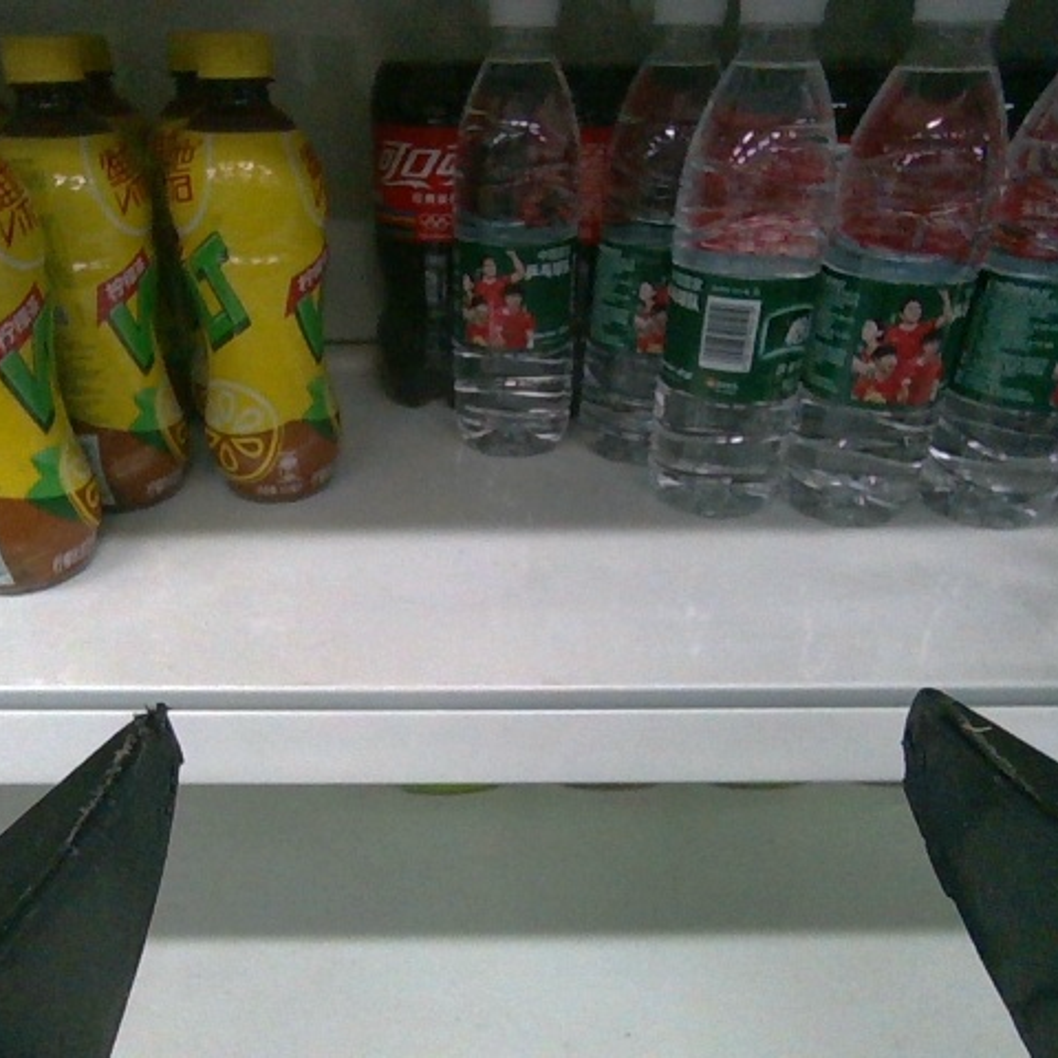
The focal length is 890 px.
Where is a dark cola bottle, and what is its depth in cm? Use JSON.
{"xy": [413, 245], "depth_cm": 49.0}
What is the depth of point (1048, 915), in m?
0.080
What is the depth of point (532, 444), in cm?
48.5
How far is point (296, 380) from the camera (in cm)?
41.1
